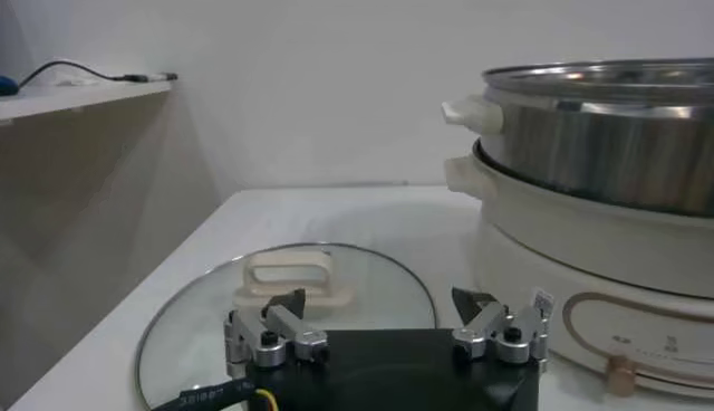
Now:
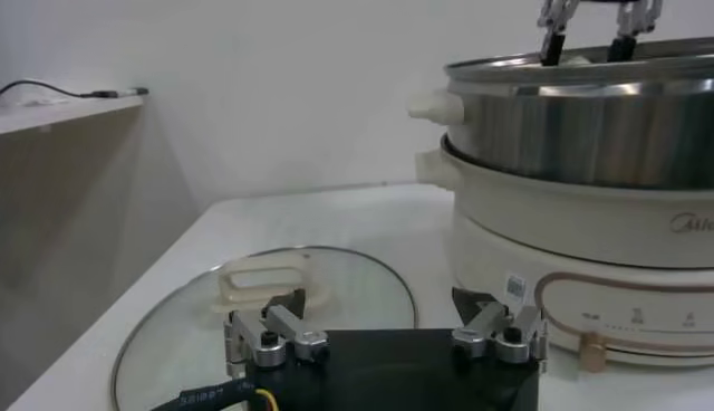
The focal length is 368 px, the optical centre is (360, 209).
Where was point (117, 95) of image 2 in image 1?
[147, 79]
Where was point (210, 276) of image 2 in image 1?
[233, 266]
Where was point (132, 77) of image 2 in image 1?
[159, 63]
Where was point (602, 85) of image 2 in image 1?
[651, 106]
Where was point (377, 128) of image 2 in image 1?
[402, 127]
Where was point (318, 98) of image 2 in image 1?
[345, 94]
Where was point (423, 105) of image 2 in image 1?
[460, 111]
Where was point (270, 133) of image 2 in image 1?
[295, 126]
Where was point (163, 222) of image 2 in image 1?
[184, 208]
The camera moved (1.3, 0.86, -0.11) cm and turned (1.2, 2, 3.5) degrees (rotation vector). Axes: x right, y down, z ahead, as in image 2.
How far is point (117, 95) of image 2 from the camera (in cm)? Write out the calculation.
In image 1: (147, 79)
Lens distortion: small
With the camera's turn undone = (147, 79) rotated by (-1.2, -2, -3.5) degrees = (124, 99)
Shift in x = 124 - 117 = 7 px, too small to triangulate
Depth by eye ≈ 59.3 cm
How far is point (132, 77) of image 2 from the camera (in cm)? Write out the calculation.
In image 1: (159, 63)
Lens distortion: small
With the camera's turn undone = (159, 63) rotated by (-1.2, -2, -3.5) degrees = (135, 82)
Shift in y = 82 - 77 = 5 px, too small to triangulate
Depth by eye ≈ 63.5 cm
